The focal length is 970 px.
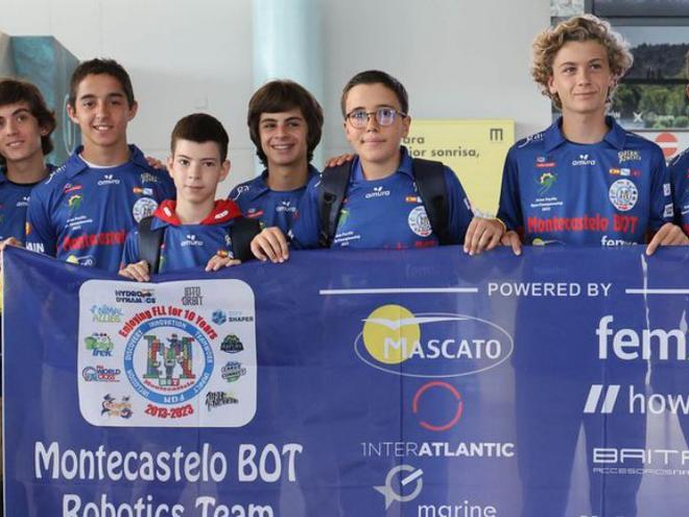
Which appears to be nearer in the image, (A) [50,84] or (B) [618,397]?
(B) [618,397]

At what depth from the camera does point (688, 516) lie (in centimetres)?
331

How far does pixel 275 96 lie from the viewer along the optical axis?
14.2 ft

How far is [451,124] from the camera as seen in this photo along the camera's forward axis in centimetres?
890

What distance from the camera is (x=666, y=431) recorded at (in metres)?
3.34

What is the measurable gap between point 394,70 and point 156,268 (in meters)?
5.81

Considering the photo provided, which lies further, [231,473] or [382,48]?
[382,48]

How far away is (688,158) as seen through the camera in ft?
12.4

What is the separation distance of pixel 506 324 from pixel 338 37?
6.05 m

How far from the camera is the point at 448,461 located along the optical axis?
3426mm

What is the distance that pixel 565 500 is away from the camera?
11.0 feet

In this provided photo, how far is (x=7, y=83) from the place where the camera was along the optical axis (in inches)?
175

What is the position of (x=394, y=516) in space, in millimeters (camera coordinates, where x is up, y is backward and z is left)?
(-913, -3422, -176)

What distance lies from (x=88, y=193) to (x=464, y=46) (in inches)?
225

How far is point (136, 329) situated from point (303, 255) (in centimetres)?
67

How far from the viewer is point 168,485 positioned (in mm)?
3494

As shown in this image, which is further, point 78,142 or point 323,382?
point 78,142

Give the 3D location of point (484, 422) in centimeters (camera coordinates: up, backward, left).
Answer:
(-58, -342, -50)

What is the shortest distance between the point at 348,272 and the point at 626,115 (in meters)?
6.22

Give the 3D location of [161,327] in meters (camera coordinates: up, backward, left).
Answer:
(-0.25, -3.57, 0.67)

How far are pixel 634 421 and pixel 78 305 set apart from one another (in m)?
2.04
